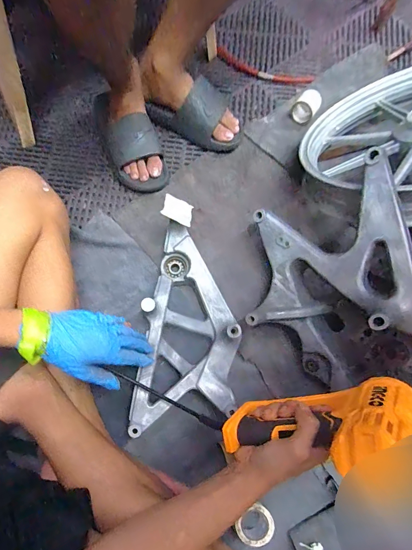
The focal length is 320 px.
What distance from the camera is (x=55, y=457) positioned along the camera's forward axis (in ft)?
1.218

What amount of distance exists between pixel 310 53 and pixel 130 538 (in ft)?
3.410

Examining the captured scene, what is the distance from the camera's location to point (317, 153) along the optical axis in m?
0.719

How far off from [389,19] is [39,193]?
93.1 cm

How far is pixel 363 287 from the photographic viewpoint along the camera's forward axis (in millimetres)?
504

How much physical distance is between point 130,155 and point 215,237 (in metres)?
0.230

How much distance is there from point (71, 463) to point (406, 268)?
0.530 m

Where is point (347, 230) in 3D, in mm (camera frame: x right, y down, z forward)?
(256, -65, 684)

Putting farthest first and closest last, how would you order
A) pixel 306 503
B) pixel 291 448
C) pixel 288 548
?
pixel 306 503, pixel 288 548, pixel 291 448

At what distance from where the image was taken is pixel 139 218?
648mm

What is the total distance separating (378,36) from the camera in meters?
0.948

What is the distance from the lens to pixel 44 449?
373 mm

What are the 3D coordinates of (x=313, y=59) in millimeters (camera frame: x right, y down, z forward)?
(225, -461, 897)

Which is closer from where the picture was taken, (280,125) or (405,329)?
(405,329)

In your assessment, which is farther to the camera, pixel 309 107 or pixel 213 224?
pixel 309 107

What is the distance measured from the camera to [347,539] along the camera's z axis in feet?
1.418

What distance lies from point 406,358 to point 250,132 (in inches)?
21.26

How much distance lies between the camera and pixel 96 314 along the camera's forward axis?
1.473ft

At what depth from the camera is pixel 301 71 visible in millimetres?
880

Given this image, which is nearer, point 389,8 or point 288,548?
point 288,548

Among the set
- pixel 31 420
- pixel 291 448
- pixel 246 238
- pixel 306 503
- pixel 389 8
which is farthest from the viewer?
pixel 389 8

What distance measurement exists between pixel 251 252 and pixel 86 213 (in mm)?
343

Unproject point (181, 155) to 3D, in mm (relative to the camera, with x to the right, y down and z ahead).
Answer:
(-64, -234, 741)
